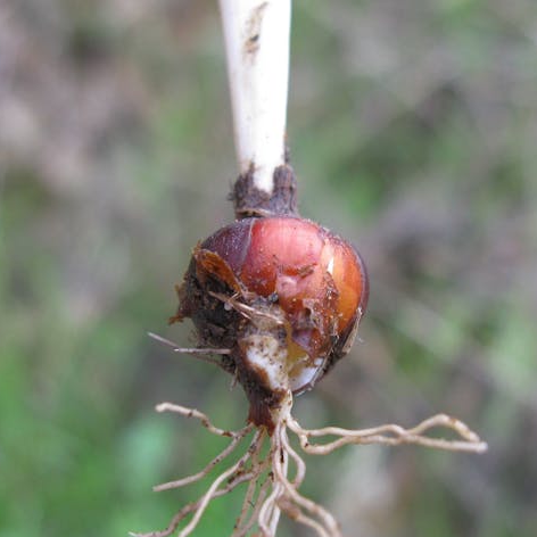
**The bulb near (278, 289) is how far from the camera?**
about 14.9 cm

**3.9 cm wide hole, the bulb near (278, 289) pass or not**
yes

